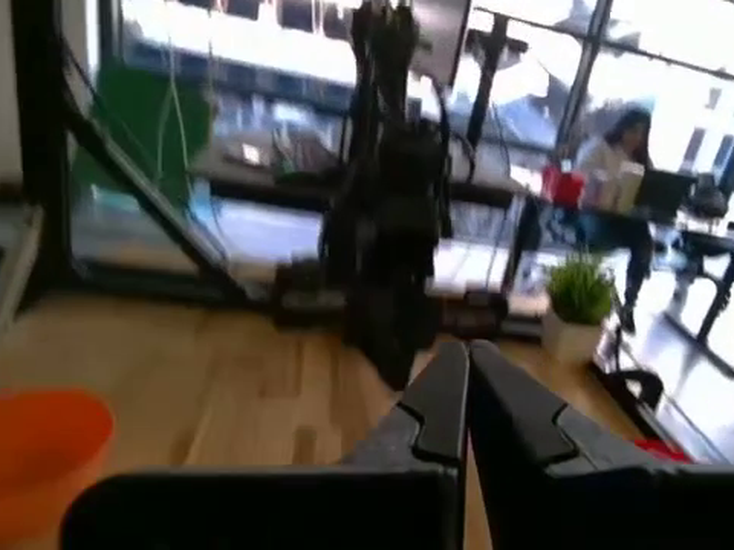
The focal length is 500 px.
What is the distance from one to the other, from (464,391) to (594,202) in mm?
2548

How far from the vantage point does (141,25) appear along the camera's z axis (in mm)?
3164

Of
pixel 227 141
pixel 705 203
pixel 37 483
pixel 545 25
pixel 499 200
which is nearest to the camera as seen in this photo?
pixel 37 483

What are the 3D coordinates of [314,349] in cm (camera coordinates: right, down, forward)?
(-6.4, 9.4, 63.8)

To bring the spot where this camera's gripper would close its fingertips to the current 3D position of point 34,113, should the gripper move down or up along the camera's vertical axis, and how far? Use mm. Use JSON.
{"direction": "up", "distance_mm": 197}

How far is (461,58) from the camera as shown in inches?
41.60

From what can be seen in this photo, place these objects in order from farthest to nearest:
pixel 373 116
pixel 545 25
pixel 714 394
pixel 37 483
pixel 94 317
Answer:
pixel 545 25
pixel 714 394
pixel 94 317
pixel 373 116
pixel 37 483

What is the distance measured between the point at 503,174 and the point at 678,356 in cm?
224.4

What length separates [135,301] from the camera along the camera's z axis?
67.9 centimetres

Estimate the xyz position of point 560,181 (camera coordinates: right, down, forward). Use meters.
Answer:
(0.940, -0.456, 2.303)

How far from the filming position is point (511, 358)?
0.693m

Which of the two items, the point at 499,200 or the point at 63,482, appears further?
the point at 499,200

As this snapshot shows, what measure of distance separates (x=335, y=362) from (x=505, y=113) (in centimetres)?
331.2

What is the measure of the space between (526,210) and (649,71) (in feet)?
5.760

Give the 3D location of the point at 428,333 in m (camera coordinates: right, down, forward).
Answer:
(0.048, 0.045, 0.374)

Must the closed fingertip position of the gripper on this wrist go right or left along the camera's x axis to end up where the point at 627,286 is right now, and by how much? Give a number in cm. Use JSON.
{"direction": "right", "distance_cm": 161.6}

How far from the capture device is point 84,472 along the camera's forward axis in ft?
1.198

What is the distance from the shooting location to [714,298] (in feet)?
9.792

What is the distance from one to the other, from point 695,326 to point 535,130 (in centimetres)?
179.1

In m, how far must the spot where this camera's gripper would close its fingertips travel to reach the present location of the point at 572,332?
0.625

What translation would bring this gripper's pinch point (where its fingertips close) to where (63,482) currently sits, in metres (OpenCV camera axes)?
(-0.224, 0.119, 0.243)

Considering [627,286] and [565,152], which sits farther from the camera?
[565,152]

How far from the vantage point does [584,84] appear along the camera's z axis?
3.432 meters

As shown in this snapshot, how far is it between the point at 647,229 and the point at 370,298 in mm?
2828

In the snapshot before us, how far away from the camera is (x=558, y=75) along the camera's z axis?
11.173 ft

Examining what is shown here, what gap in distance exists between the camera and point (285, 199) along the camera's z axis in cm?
109.8

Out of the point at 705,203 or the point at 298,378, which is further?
the point at 705,203
